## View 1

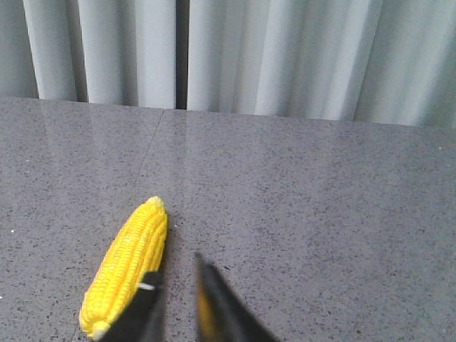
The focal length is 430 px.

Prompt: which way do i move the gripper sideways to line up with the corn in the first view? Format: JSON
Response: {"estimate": "left"}

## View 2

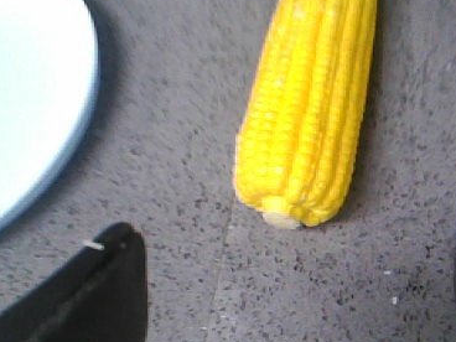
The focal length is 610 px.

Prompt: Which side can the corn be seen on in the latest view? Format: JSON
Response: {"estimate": "right"}

